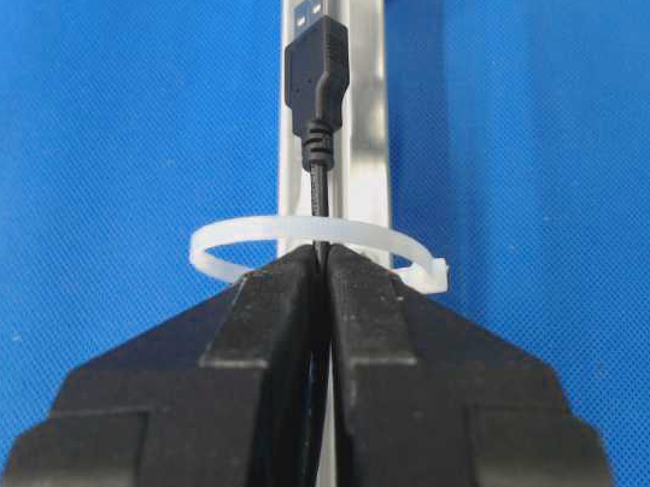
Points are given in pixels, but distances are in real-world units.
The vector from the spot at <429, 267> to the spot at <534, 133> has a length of 9 centimeters.
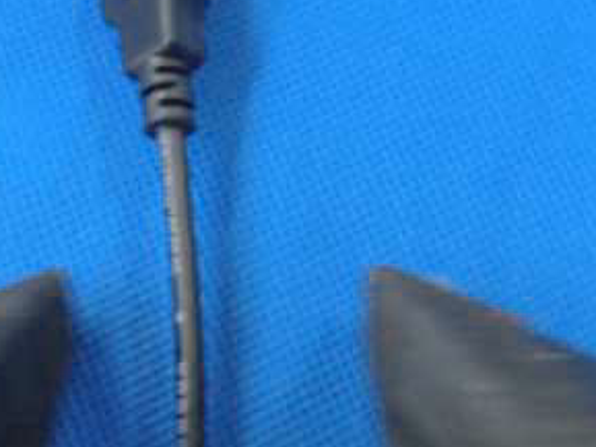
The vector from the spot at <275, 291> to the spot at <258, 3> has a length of 4 centimeters.
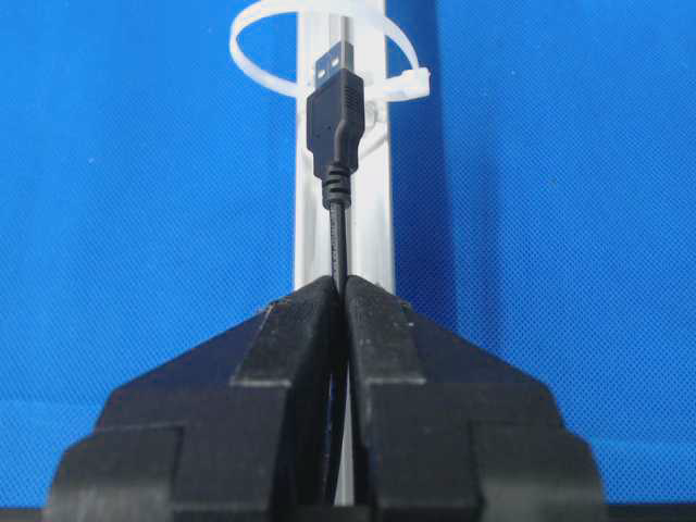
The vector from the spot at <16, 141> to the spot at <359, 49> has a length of 12 centimeters.
